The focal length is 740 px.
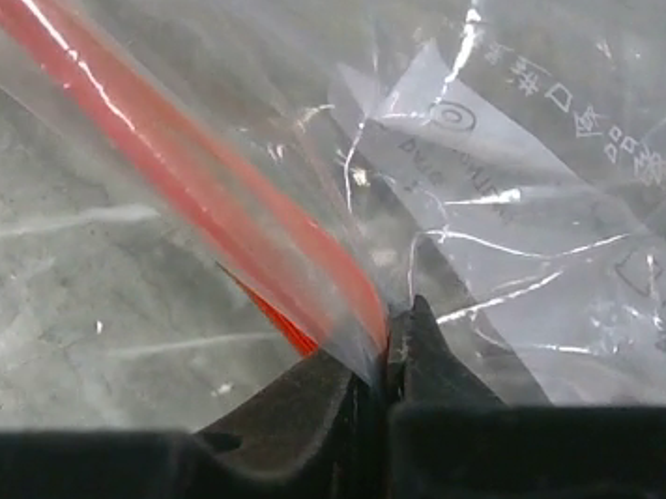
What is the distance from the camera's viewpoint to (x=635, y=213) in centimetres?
17.1

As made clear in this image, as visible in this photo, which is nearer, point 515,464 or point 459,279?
point 515,464

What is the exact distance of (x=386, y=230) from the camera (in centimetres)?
16.7

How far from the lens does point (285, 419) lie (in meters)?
0.08

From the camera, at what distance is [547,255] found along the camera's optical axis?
17.0 cm

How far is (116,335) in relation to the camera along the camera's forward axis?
0.543ft

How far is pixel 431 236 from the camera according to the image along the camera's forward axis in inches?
6.60

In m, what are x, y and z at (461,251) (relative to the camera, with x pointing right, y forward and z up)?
(0.030, 0.168, 0.000)

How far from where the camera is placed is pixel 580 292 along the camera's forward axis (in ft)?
0.56

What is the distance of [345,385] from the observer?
9.5 centimetres

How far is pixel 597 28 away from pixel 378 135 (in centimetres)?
6.1

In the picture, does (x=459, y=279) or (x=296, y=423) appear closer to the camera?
(x=296, y=423)

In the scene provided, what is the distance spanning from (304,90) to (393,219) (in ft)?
0.12

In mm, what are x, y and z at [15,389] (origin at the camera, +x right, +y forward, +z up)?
(-66, 164, -29)

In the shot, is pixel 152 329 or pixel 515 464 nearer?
pixel 515 464

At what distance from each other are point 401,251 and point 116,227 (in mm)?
62

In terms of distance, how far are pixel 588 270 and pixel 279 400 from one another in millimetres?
105

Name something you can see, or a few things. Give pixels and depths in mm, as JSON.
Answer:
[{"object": "red strip", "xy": [165, 161], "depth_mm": 165}]
